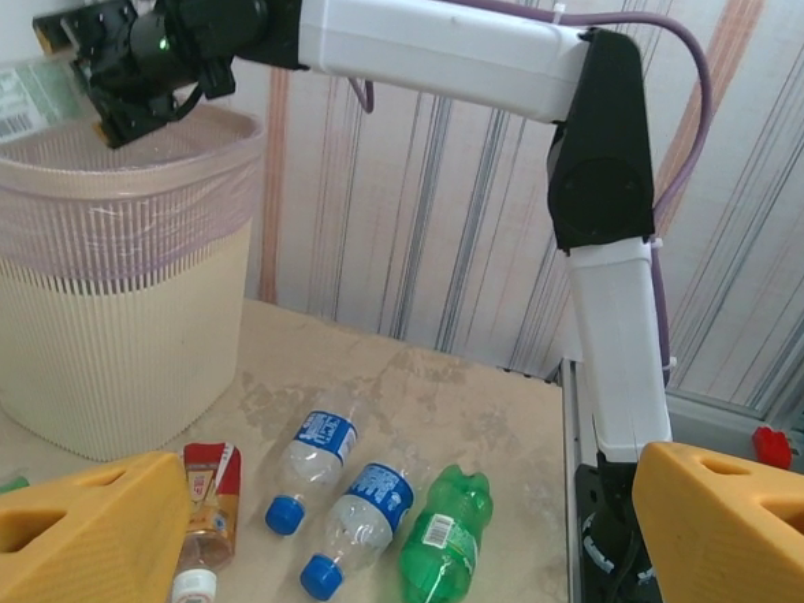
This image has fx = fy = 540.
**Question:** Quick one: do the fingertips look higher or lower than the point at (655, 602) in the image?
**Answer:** higher

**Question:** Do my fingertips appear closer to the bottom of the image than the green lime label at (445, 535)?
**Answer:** no

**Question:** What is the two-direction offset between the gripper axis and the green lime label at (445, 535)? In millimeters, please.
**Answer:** 32 mm to the right, then 307 mm down

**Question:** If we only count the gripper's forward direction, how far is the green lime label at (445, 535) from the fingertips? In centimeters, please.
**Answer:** approx. 22.6 cm

